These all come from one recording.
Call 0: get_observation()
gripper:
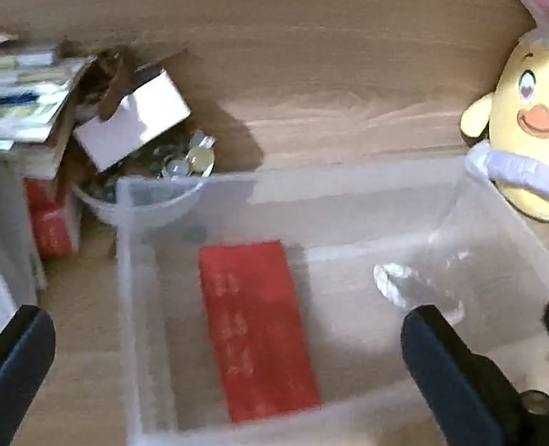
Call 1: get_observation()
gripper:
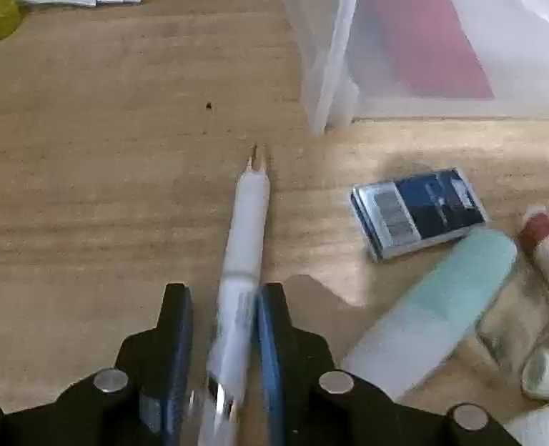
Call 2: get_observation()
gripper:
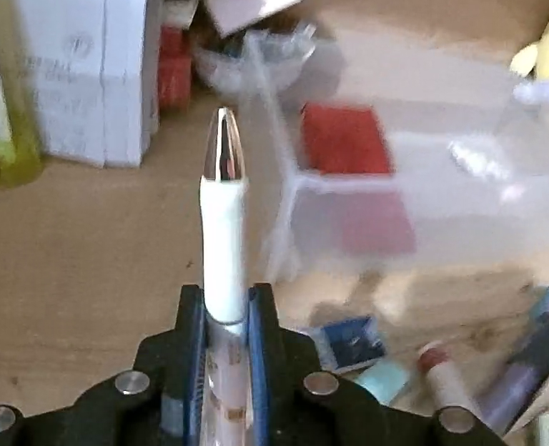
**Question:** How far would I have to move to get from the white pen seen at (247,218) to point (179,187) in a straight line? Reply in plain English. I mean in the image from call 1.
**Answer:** Close to 0.031 m.

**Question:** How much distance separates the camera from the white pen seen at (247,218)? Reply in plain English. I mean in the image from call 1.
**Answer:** About 0.138 m from the camera.

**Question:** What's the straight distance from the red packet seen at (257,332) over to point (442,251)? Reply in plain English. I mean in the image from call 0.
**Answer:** Somewhere around 0.171 m.

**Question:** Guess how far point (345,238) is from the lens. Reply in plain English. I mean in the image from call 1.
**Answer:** About 0.149 m.

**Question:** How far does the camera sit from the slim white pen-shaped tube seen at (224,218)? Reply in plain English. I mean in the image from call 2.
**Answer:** Around 0.094 m.

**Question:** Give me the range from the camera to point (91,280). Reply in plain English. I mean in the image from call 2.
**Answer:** It's 0.223 m away.

